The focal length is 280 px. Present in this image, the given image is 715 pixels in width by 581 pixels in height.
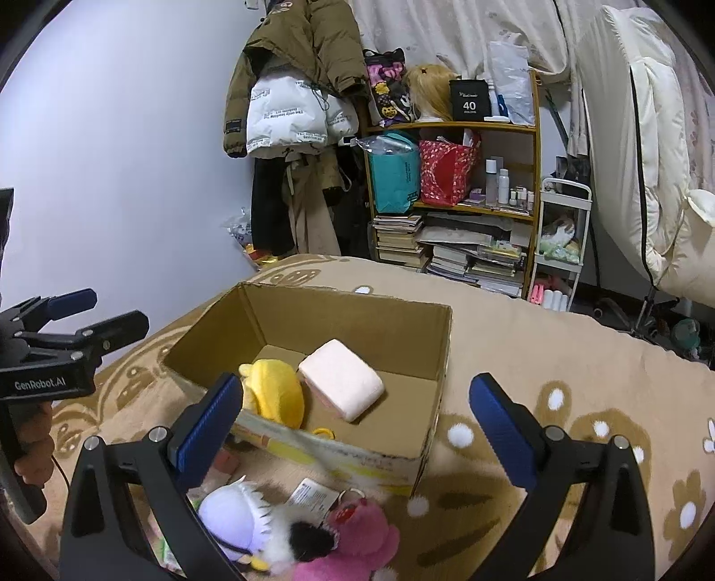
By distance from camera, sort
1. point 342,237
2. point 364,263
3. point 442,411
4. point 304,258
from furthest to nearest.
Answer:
point 342,237, point 304,258, point 364,263, point 442,411

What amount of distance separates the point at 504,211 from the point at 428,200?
11.89 inches

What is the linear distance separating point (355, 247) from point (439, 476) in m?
1.15

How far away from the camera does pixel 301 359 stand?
13.65 inches

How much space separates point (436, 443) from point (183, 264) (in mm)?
1268

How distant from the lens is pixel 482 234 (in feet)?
3.33

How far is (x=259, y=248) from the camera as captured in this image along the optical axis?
120.3 cm

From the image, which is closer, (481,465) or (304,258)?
(481,465)

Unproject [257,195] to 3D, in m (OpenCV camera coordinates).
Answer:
(-0.426, -0.438, 1.083)

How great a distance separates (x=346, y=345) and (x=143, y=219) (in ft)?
3.74

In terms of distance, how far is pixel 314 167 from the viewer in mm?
1090

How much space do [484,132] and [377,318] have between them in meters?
1.05

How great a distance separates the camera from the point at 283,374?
0.24 meters

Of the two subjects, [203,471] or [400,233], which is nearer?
[203,471]

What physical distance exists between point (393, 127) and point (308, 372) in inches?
39.57

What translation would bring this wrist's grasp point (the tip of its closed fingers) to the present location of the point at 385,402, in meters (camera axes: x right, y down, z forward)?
(0.031, 0.079, 0.156)

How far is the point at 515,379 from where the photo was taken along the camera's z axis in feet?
0.93

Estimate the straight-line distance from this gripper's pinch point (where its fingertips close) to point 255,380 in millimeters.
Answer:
129

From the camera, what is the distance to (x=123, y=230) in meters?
0.82

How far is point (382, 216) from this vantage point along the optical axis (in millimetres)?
1129

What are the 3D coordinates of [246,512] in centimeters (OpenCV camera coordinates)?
(-7.8, 15.4, 13.9)

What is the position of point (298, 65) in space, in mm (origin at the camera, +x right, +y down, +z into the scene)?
(-193, -773, 664)

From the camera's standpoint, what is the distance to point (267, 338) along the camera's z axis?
0.36m

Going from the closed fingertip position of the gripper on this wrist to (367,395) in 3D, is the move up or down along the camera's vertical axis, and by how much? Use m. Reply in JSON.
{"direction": "down", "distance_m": 0.059}

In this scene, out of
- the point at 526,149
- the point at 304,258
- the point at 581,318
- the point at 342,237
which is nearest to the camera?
the point at 581,318

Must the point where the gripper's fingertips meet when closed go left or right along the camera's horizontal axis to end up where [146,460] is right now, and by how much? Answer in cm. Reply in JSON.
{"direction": "left", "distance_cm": 5.8}

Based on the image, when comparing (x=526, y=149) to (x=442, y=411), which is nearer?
(x=442, y=411)
